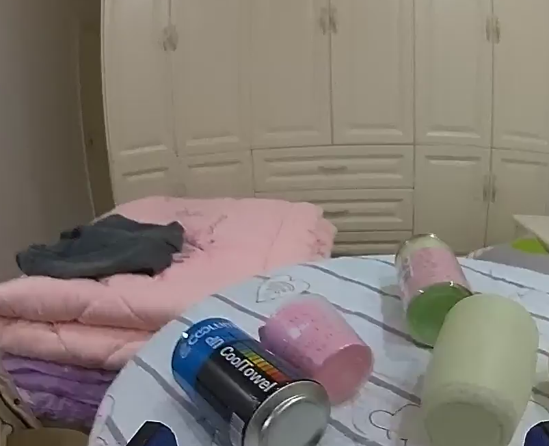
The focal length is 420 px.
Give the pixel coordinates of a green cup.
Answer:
[480,381]

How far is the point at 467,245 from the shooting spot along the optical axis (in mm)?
2022

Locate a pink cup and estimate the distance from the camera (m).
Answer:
[316, 350], 0.277 m

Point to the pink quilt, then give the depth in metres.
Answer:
(138, 285), 0.944 metres

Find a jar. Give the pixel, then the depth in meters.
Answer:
[429,289], 0.331 meters

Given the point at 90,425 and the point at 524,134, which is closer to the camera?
the point at 90,425

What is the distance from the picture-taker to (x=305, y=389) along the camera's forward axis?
22.5 cm

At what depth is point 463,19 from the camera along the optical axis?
5.747 ft

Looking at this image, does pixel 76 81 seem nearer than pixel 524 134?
No

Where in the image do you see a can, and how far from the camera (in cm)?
(247, 395), 22.2 cm

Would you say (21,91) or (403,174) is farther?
(21,91)

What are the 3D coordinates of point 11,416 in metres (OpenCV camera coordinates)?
(-0.554, 0.347, 0.667)

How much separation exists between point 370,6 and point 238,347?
197.6 centimetres

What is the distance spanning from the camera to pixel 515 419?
18.3 centimetres

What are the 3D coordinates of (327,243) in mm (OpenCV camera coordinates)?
(187, 71, 1481)

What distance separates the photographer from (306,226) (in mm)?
1407

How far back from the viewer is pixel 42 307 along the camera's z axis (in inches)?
37.04

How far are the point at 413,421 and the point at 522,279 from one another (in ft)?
0.977

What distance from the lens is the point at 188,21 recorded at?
77.08 inches

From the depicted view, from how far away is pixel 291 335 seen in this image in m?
0.295

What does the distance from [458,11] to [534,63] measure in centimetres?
46.0

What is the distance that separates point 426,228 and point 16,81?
2.931 m
